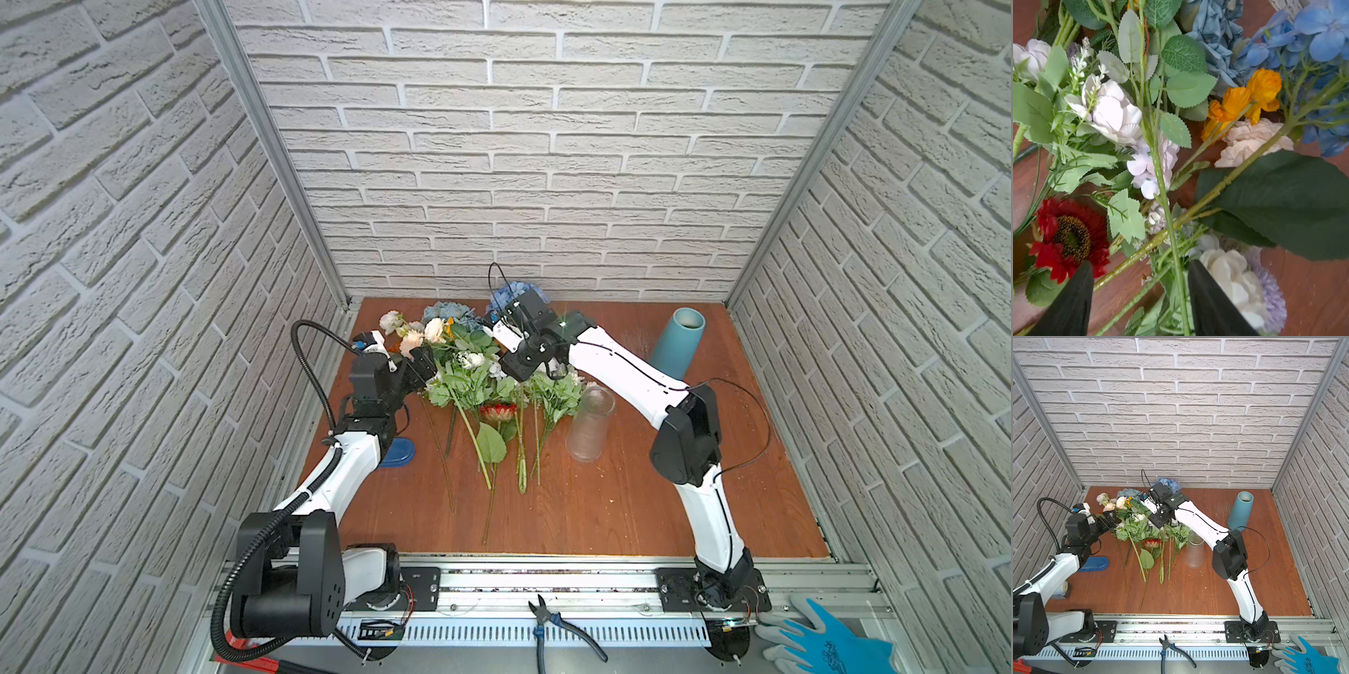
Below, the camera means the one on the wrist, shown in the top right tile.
- Guess how far the white bloom located at (x=1228, y=270) is from the lens.
A: 0.283 m B: 0.164 m
- B
- How far away from the viewer does the red daisy located at (x=1069, y=235) sit?
A: 0.092 m B: 0.178 m
- B
- Say the depth of the spot at pixel (x=1309, y=159).
A: 0.214 m B: 0.323 m
- A
- Could you tell me how far apart the white bloom located at (x=1228, y=270) and the red daisy located at (x=1069, y=235) really are?
A: 0.095 m B: 0.245 m C: 0.394 m D: 0.153 m
- D
- I need the depth offset of the spot at pixel (x=1247, y=52) relative to the spot at pixel (x=1215, y=304), please.
A: 0.038 m B: 0.073 m C: 0.141 m
- C
- How much distance lies between the spot at pixel (x=1016, y=74) and the spot at pixel (x=1309, y=159), point to point?
A: 0.524 m B: 0.160 m C: 0.088 m D: 0.290 m
- D
- Does the spot at pixel (x=1019, y=238) or the spot at pixel (x=1030, y=64) sit farther from the camera?
A: the spot at pixel (x=1019, y=238) B: the spot at pixel (x=1030, y=64)
- A
- The spot at pixel (x=1016, y=74): less than 0.09 m from camera?
A: No B: Yes
- A
